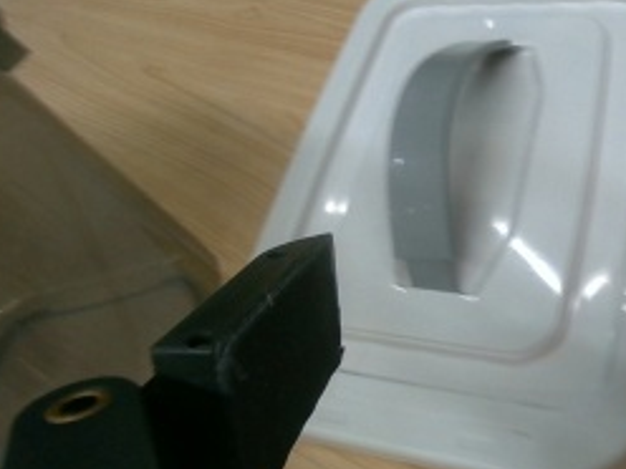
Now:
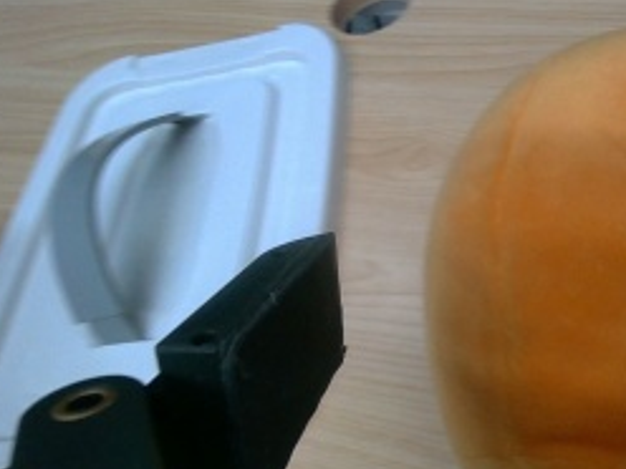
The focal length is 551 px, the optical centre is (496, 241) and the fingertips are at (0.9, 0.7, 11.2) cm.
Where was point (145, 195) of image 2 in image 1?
[458, 126]
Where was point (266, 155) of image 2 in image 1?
[599, 107]
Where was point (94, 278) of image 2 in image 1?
[434, 216]
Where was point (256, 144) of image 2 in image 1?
[586, 93]
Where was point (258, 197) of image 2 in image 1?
[592, 157]
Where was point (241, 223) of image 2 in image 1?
[574, 182]
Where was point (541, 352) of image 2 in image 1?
out of view
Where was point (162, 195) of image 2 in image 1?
[475, 130]
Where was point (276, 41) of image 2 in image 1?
out of view
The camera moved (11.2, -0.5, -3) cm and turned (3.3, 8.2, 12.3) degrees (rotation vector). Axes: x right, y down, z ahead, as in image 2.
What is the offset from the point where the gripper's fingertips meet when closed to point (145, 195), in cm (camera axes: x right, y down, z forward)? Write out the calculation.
Match in image 1: (458, 126)
Lens distortion: small
With the camera's turn undone = (458, 126) rotated by (-3.3, -8.2, -12.3) degrees = (358, 176)
Disparity in x = 358 - 145 = 213 px
Pixels from centre = 358 - 496 = -138 px
Depth = (focal length × move right - pixels from centre × move ahead) / disparity = (551 × 11.2 - (-138) × (-3)) / 213 = (6171.2 - 414) / 213 = 5757.2 / 213 = 27.0 cm
Right of the camera ≈ -17.4 cm
Down from the camera ≈ -2.3 cm
Offset = (right, down, depth) - fingertips = (-17.4, -2.3, 27.0) - (0.9, 0.7, 11.2) = (-18.3, -3.0, 15.8) cm
Would the fingertips close on that exact spot? no
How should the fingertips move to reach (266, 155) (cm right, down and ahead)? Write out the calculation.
Match in image 1: (599, 107)
Lens distortion: small
With the camera's turn undone = (599, 107) rotated by (-3.3, -8.2, -12.3) degrees = (492, 131)
Disparity in x = 492 - 266 = 226 px
Pixels from centre = 492 - 496 = -4 px
Depth = (focal length × move right - pixels from centre × move ahead) / disparity = (551 × 11.2 - (-4) × (-3)) / 226 = (6171.2 - 12) / 226 = 6159.2 / 226 = 27.3 cm
Right of the camera = (x - centre x) × depth / focal length = (266 - 496) × 27.3 / 551 = -11.4 cm
Down from the camera = (y - centre y) × depth / focal length = (155 - 241) × 27.3 / 551 = -4.3 cm
Offset = (right, down, depth) - fingertips = (-11.4, -4.3, 27.3) - (0.9, 0.7, 11.2) = (-12.3, -5.0, 16.1) cm
Would the fingertips close on that exact spot? no
